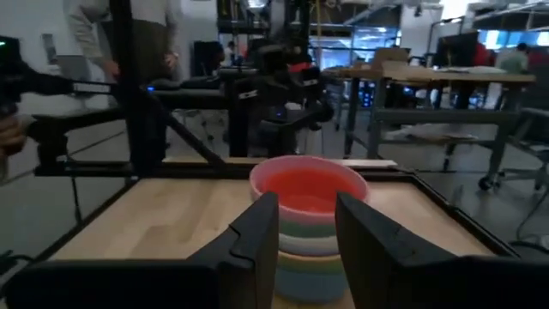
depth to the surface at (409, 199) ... 64.8 cm.
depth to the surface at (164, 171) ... 74.7 cm.
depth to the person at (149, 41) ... 177.4 cm.
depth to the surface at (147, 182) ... 71.0 cm.
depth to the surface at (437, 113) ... 225.7 cm.
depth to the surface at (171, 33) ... 197.2 cm.
